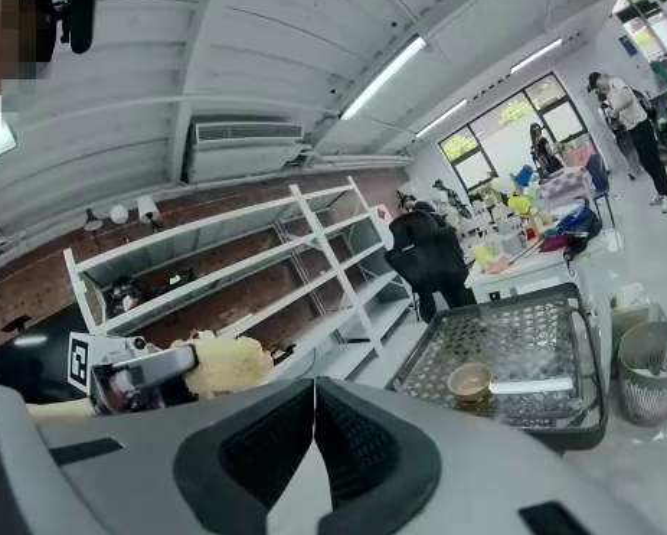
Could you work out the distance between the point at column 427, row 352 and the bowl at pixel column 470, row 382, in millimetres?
The actual distance between the point at column 427, row 352 and the bowl at pixel column 470, row 382 is close to 283 millimetres.
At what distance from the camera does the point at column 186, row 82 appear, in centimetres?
The point at column 186, row 82 is at a depth of 98.6 centimetres.
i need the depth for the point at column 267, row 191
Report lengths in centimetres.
The estimated depth of the point at column 267, row 191 from the camera is 255.0 centimetres.
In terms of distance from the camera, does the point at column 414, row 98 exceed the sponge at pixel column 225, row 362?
yes
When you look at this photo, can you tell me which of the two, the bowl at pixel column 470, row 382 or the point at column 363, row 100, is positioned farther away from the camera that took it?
Ranking the bowl at pixel column 470, row 382 and the point at column 363, row 100 by depth, the farther comes out as the point at column 363, row 100.
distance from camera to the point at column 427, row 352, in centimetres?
The z-distance from the camera to the point at column 427, row 352 is 76.9 centimetres.
